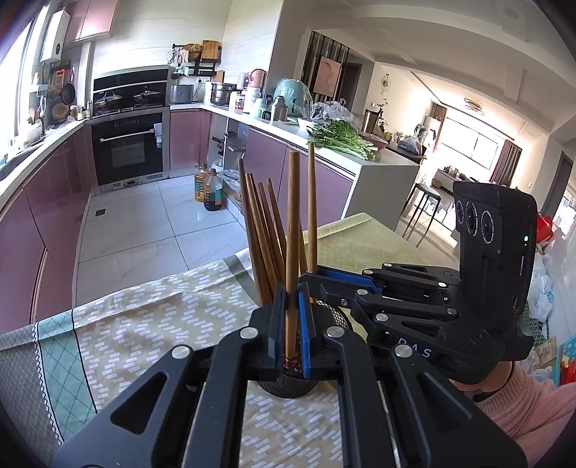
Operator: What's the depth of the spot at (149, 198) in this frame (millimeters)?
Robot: Roughly 1730 mm from the viewpoint.
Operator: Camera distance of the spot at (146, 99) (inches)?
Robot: It's about 60.3 in away.
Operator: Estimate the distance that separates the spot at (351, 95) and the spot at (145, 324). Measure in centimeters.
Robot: Estimated: 470.8 cm.
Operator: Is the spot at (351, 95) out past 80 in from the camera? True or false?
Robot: true
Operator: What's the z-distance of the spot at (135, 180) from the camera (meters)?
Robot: Close to 1.843 m.
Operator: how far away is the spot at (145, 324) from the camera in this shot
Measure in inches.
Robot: Somewhere near 8.8 in.
